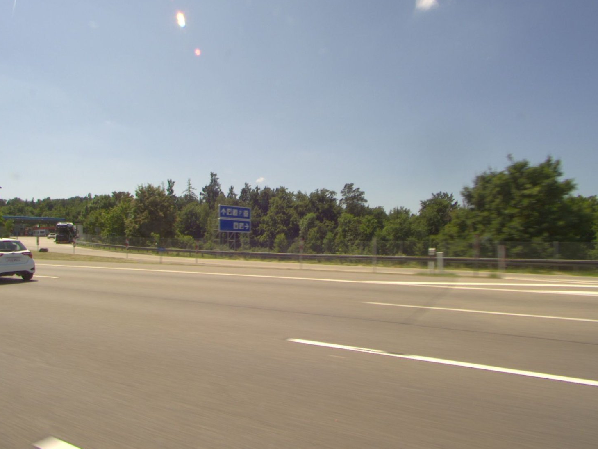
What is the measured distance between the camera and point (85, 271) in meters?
17.1

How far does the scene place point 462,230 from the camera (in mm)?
28231

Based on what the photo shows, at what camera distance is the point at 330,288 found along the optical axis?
11740 millimetres

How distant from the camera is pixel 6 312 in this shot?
7691mm

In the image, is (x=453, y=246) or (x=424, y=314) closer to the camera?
(x=424, y=314)

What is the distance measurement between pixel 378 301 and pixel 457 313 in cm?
191

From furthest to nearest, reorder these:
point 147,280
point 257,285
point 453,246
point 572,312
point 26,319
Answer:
point 453,246
point 147,280
point 257,285
point 572,312
point 26,319

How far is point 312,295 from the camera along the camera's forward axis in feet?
33.7

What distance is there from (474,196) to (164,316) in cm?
2537

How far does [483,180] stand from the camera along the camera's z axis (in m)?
28.5

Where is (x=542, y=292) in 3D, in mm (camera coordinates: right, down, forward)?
(6507, 1754, 11390)

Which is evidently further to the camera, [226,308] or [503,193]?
[503,193]

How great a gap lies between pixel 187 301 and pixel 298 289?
3.44m

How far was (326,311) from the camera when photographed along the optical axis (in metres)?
8.11

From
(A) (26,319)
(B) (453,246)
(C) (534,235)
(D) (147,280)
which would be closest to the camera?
(A) (26,319)

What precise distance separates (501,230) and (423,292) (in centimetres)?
1709

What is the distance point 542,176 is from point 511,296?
1776 centimetres

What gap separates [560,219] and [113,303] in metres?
25.4

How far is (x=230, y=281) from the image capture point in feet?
43.6

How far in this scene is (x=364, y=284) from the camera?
12833 millimetres

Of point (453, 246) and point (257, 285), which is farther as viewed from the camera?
point (453, 246)

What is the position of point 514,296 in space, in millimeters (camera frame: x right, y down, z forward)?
(5322, 1740, 10476)

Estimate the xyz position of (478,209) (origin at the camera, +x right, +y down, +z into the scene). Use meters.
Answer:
(11.69, -0.91, 27.71)
